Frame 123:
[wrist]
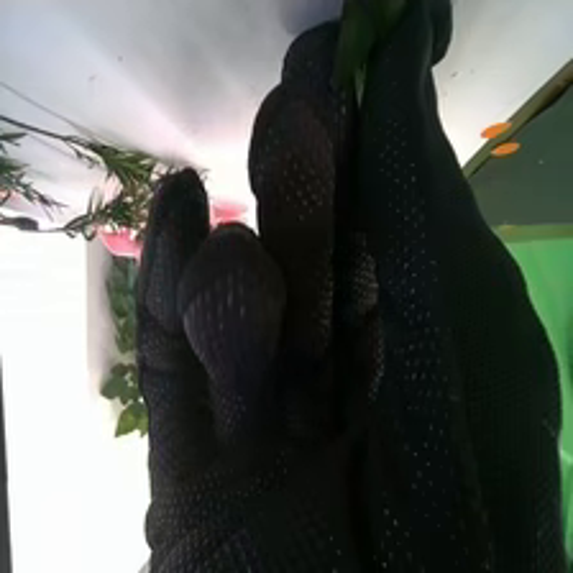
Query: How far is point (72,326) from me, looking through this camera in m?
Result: 2.6 metres
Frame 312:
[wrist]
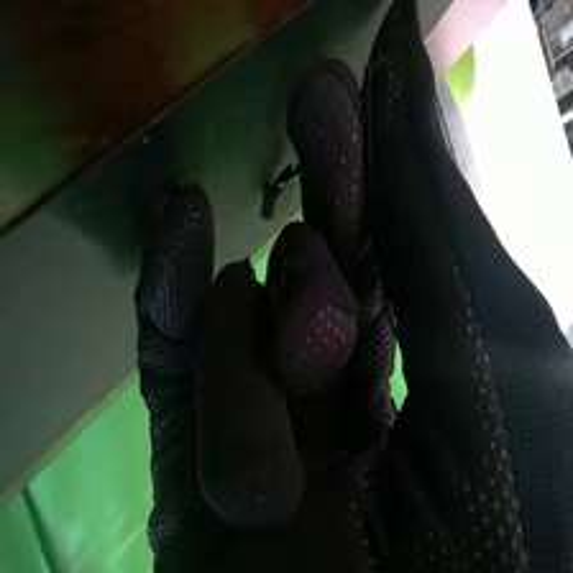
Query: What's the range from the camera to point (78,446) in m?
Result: 1.2 metres
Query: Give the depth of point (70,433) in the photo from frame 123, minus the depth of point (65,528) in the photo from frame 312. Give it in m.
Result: 1.4 metres
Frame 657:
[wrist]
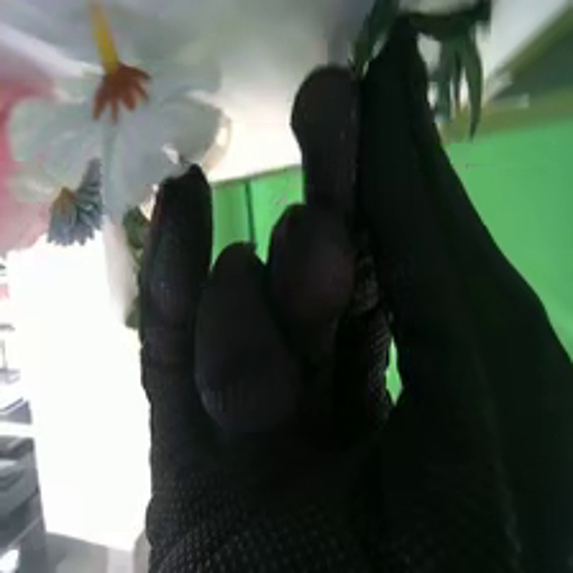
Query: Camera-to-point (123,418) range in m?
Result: 2.7 metres
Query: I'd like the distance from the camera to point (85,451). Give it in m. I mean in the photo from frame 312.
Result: 1.2 metres
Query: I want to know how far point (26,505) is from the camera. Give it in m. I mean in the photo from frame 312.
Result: 1.1 metres
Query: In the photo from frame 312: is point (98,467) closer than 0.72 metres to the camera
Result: no
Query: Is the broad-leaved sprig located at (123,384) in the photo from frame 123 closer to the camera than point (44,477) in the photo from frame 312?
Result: no
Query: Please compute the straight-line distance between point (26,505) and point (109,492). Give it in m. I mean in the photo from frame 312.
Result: 0.3 metres
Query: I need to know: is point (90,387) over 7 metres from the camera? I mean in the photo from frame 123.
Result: no
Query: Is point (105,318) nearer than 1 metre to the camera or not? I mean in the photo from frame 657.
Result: no
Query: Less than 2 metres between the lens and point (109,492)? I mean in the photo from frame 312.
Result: yes
